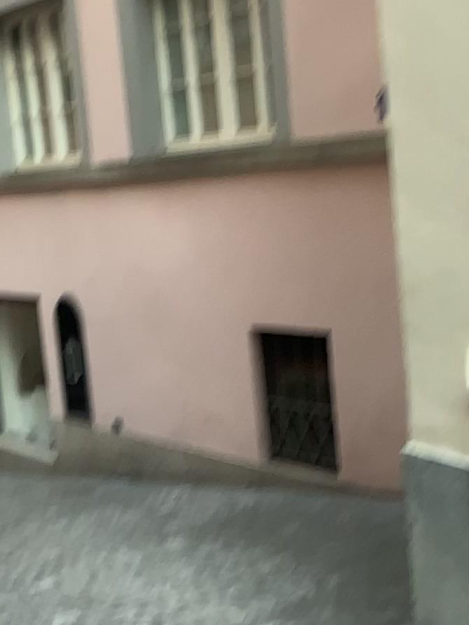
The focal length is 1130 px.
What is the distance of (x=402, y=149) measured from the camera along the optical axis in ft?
11.1

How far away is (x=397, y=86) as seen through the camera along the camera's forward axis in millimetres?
3359

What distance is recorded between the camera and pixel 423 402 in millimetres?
3446

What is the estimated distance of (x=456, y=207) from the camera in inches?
128
